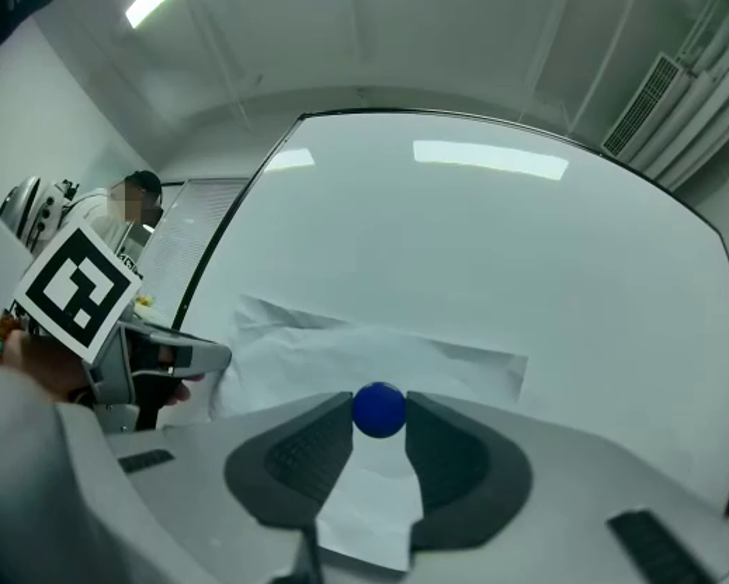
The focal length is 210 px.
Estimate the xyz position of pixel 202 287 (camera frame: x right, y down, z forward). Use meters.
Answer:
(-0.225, -0.006, 0.258)

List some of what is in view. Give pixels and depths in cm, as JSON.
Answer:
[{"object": "whiteboard", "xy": [535, 256], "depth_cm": 18.5}, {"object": "round blue magnet", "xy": [381, 407], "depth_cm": 10.6}]

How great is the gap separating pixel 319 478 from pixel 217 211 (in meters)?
2.090

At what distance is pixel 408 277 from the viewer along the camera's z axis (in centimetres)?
20.7

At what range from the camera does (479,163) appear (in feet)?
0.793

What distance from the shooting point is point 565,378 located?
0.141 meters

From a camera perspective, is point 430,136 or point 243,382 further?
point 430,136

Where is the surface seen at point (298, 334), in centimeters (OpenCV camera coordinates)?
(-6.7, 4.3, 20.9)

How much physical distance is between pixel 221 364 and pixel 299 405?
161mm

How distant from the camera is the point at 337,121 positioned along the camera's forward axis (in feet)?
1.115

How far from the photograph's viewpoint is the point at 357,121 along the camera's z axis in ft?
1.074

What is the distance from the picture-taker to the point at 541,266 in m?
0.181

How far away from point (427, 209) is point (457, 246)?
58 millimetres

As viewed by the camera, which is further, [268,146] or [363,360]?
[268,146]

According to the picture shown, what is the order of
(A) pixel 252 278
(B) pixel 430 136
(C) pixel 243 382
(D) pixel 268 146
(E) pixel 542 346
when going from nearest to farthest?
(E) pixel 542 346 → (C) pixel 243 382 → (A) pixel 252 278 → (B) pixel 430 136 → (D) pixel 268 146

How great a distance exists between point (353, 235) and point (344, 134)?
0.226m

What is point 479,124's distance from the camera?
27.2 cm

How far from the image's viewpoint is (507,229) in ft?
0.662
